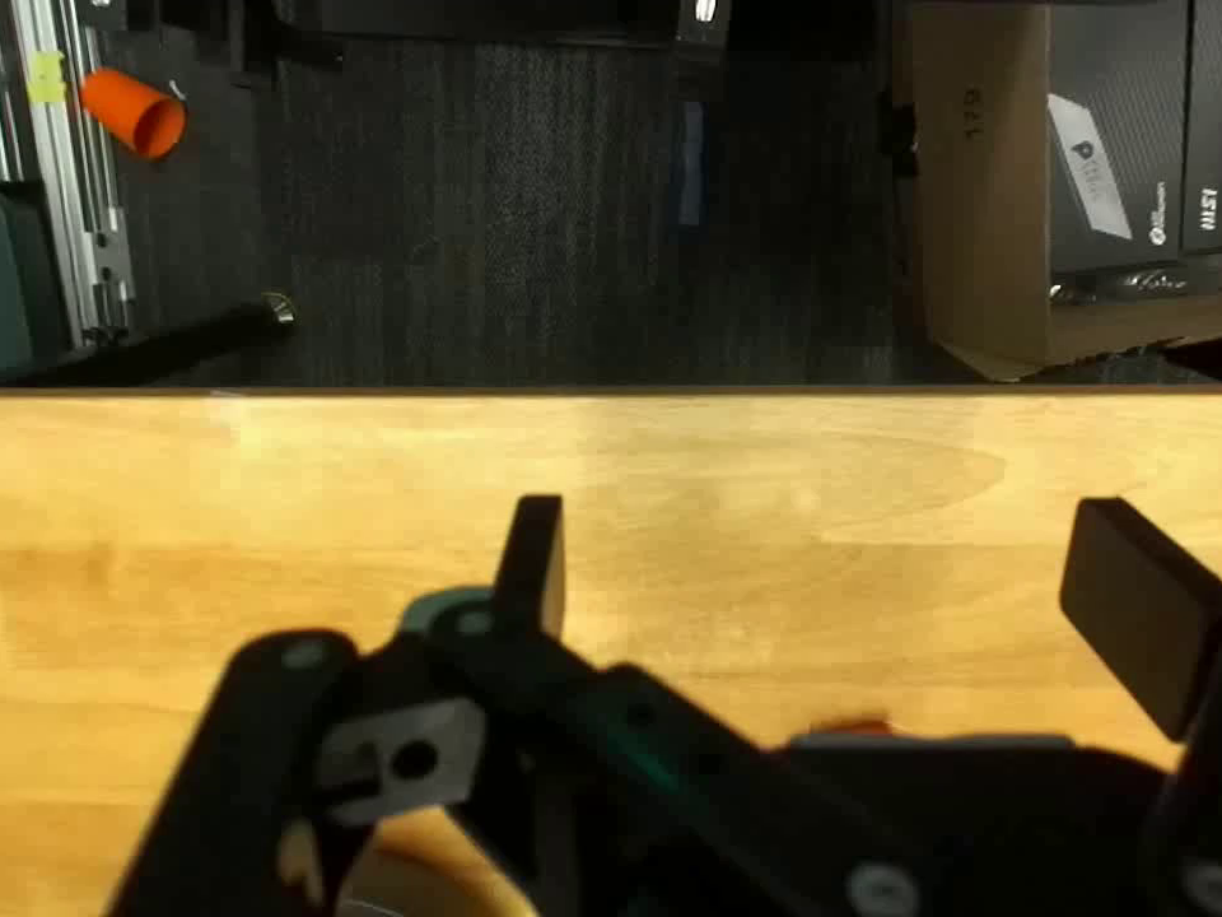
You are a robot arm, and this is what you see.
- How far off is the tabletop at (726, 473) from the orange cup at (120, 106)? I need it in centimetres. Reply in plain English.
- The orange cup at (120, 106) and the tabletop at (726, 473) are 95.2 cm apart.
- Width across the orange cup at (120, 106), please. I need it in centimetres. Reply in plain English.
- Edge to edge, the orange cup at (120, 106) spans 7.0 cm.
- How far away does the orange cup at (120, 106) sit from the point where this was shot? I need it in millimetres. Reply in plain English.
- Along the camera's viewing axis, the orange cup at (120, 106) is 1031 mm out.
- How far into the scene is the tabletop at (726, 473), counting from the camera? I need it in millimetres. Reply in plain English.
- The tabletop at (726, 473) sits 428 mm from the camera.
